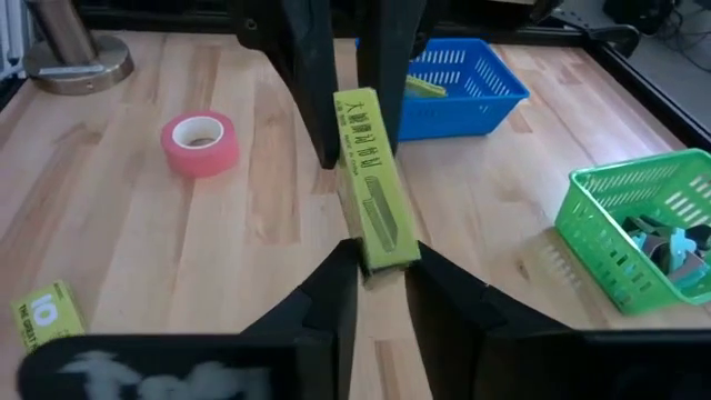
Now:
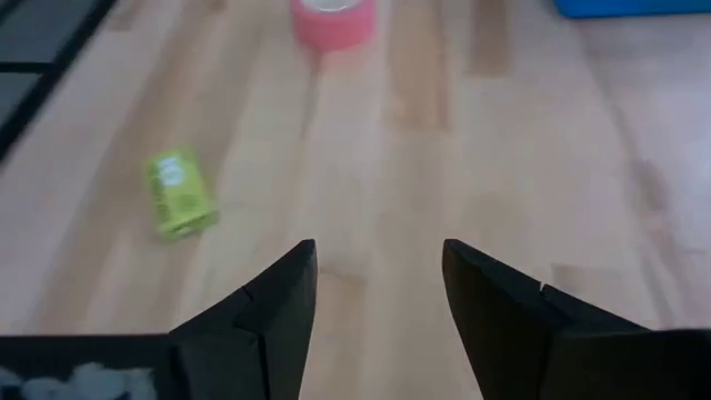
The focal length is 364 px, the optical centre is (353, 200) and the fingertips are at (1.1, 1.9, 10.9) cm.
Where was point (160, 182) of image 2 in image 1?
[33, 323]
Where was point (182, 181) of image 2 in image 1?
[56, 318]
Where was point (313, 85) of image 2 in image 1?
[186, 208]
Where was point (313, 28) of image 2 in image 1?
[184, 161]
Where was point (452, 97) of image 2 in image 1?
[301, 211]
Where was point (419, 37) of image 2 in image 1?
[275, 162]
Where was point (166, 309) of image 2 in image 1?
out of view
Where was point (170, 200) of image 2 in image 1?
[43, 340]
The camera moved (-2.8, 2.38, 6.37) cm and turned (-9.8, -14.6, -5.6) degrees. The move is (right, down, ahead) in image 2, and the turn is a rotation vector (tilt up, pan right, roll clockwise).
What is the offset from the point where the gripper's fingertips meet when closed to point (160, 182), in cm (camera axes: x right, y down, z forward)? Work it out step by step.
Match in image 1: (33, 323)
Lens distortion: small
Without the rotation = (33, 323) rotated by (9.8, 14.6, 5.6) degrees = (171, 221)
Shift in y = 221 - 182 = 39 px
Pixels from centre = 221 - 200 = 21 px
Depth = (focal length · move down - pixels from centre · move ahead) / shift = (364 · 2.38 - 21 · 6.37) / 39 = (866.32 - 133.77) / 39 = 732.55 / 39 = 18.8 cm
Right of the camera = (x - centre x) · depth / focal length = (160 - 353) · 18.8 / 364 = -10.0 cm
Down from the camera = (y - centre y) · depth / focal length = (182 - 200) · 18.8 / 364 = -0.9 cm
From the fingertips = (right, down, depth) - fingertips = (-10.0, -0.9, 18.8) - (1.1, 1.9, 10.9) = (-11.1, -2.8, 7.9) cm
Would the fingertips close on that exact spot? no
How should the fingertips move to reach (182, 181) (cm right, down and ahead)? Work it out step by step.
Match in image 1: (56, 318)
Lens distortion: small
Without the rotation = (56, 318) rotated by (9.8, 14.6, 5.6) degrees = (187, 220)
Shift in y = 220 - 181 = 39 px
Pixels from centre = 220 - 200 = 20 px
Depth = (focal length · move down - pixels from centre · move ahead) / shift = (364 · 2.38 - 20 · 6.37) / 39 = (866.32 - 127.4) / 39 = 738.92 / 39 = 18.9 cm
Right of the camera = (x - centre x) · depth / focal length = (182 - 353) · 18.9 / 364 = -8.9 cm
Down from the camera = (y - centre y) · depth / focal length = (181 - 200) · 18.9 / 364 = -1.0 cm
From the fingertips = (right, down, depth) - fingertips = (-8.9, -1.0, 18.9) - (1.1, 1.9, 10.9) = (-10.0, -2.9, 8.0) cm
Would the fingertips close on that exact spot? no
